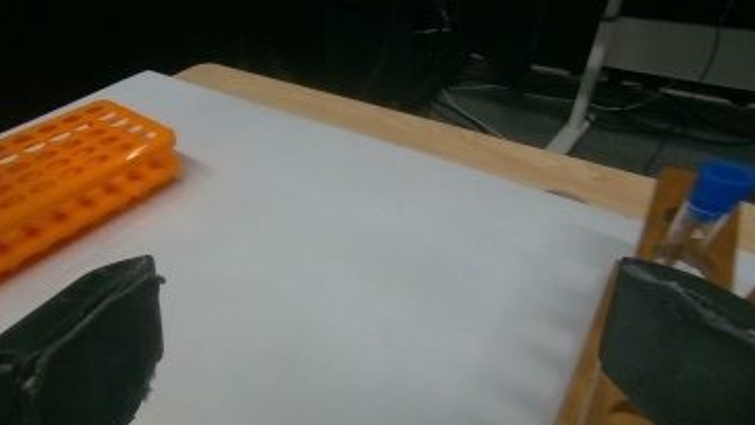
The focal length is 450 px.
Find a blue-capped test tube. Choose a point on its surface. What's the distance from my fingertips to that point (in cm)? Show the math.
Where the fingertips would meet: pixel (368, 274), depth ≈ 11.2 cm
Blue-capped test tube: pixel (726, 181), depth ≈ 16.2 cm
Forward = object depth − fingertip depth = 16.2 − 11.2 = 5.0 cm
Right of the fingertips ≈ 13.4 cm
Down from the fingertips ≈ -3.1 cm
Distance = √(forward² + right² + down²) = √(5.0² + 13.4² + (-3.1)²) = 14.6 cm
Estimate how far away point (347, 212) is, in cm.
36.3
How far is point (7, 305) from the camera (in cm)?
31.0
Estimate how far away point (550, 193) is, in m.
0.364
